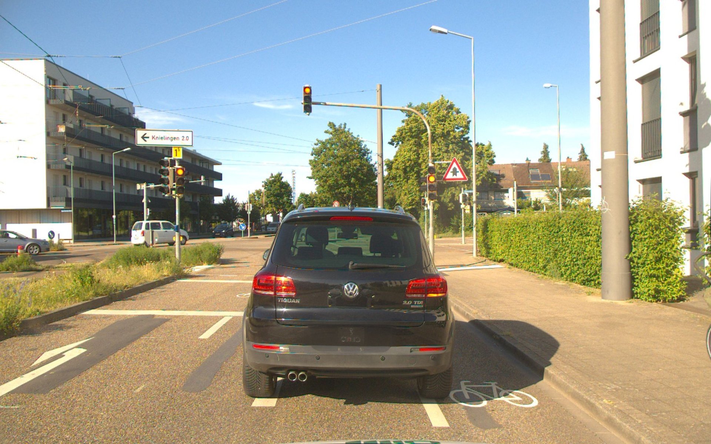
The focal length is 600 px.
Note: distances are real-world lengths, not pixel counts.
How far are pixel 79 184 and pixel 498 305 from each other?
60234mm

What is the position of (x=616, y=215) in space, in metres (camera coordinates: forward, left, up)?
(10.76, -4.58, 0.05)

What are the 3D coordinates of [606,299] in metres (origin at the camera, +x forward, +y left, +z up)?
(10.76, -4.42, -1.39)

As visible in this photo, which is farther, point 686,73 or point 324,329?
point 686,73

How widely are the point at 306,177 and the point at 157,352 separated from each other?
2491 inches

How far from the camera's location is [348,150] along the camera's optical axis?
67.3m

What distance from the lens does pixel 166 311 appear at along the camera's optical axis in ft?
33.6

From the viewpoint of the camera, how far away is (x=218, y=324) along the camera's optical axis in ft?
29.4

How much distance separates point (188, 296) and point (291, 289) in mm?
8294

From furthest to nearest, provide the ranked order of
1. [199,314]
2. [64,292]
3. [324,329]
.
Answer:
[64,292] → [199,314] → [324,329]

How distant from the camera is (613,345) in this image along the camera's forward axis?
22.7ft

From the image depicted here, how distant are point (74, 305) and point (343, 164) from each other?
57225 mm

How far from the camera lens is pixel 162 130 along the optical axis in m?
19.1

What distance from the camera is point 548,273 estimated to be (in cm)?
1506

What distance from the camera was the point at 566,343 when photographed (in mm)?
7178

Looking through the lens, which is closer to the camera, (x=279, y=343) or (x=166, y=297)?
(x=279, y=343)

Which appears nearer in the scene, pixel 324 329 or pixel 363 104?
pixel 324 329

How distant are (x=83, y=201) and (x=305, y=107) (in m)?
47.2

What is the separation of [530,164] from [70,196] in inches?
2114

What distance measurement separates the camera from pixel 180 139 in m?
19.3

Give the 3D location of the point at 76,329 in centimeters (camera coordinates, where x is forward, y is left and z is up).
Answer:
(844, 402, -150)

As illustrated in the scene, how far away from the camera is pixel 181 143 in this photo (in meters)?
19.3

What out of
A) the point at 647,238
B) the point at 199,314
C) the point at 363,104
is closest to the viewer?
the point at 199,314
